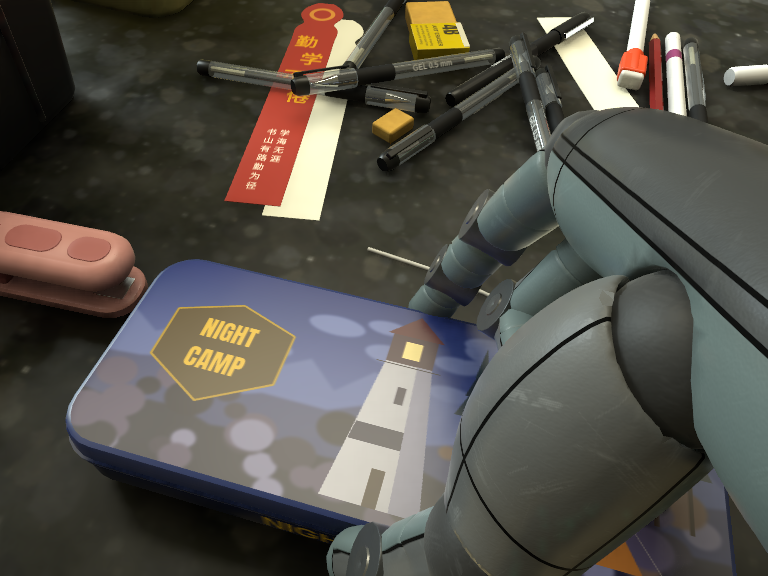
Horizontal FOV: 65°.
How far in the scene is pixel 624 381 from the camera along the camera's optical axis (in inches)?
3.24

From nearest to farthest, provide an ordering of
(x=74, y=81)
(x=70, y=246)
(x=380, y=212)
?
(x=70, y=246)
(x=380, y=212)
(x=74, y=81)

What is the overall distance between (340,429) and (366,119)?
0.22 m

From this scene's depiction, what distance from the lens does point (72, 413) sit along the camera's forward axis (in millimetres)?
192

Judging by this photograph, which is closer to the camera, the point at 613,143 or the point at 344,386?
the point at 613,143

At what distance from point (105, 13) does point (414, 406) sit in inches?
15.00

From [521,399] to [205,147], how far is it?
286 mm

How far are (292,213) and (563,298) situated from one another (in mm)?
223

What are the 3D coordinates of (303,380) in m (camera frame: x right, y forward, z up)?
(-0.027, 0.203, -0.031)

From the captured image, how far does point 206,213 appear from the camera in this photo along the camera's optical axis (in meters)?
0.30

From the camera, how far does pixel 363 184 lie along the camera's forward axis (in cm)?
31.8

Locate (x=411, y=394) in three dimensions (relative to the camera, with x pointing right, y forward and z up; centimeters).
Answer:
(0.9, 20.1, -3.6)

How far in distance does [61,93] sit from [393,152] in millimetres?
194

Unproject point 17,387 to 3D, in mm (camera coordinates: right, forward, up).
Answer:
(-146, 238, -40)

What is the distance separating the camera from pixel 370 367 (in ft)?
0.68

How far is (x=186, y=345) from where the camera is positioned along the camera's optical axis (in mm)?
210

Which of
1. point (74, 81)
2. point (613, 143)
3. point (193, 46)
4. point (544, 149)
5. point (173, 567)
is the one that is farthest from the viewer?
point (193, 46)

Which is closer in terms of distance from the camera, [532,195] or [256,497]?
[532,195]

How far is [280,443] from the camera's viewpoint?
0.19 meters

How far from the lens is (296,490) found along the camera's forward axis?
0.18 metres

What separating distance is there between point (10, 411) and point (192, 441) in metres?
0.10

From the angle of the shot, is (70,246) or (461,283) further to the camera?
(70,246)

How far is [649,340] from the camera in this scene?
0.266ft
